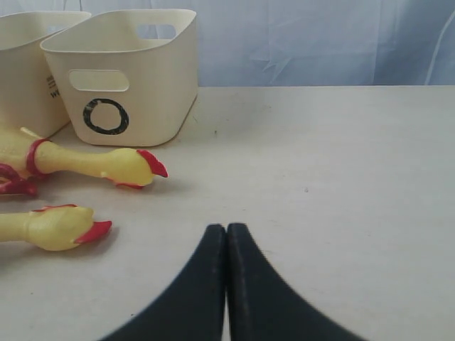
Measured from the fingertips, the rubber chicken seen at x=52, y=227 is 279 millimetres away.
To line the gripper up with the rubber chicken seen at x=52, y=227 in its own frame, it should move 165 millimetres left and 112 millimetres down.
